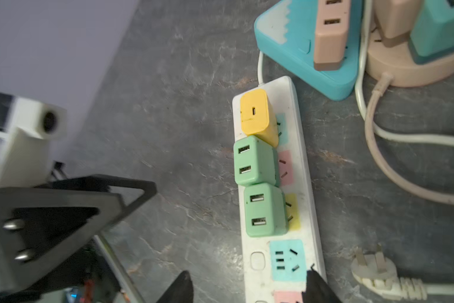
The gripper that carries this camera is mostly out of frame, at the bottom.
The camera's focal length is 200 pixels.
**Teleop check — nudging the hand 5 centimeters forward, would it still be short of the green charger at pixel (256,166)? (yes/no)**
Yes.

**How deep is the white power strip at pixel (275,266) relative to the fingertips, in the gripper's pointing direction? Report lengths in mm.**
I'd say 72 millimeters.

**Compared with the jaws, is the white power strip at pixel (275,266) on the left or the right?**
Hmm, right.

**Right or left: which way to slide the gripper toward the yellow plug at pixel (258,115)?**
Right.

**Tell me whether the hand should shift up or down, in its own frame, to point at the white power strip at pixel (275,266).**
It's down in the gripper's frame.

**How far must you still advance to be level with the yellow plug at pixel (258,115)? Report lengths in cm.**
Around 12.2 centimeters forward.

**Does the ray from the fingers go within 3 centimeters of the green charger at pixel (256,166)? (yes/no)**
Yes.

